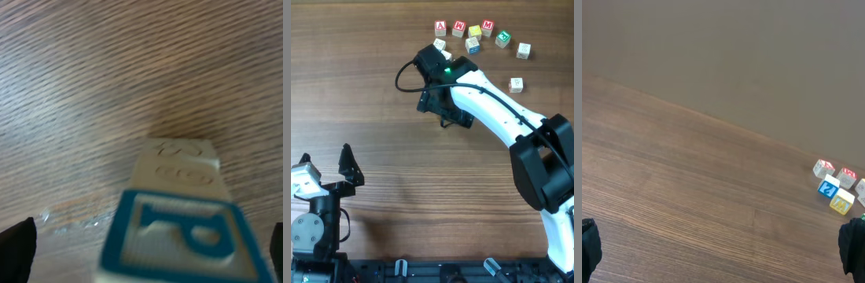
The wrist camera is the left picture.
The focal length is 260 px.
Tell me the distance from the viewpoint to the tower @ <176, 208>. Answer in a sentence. The tower @ <176, 208> sits 6.0 centimetres from the camera.
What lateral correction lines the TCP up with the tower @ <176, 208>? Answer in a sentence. The sideways correction needed to align the end effector with the tower @ <176, 208> is 0.6 centimetres right.
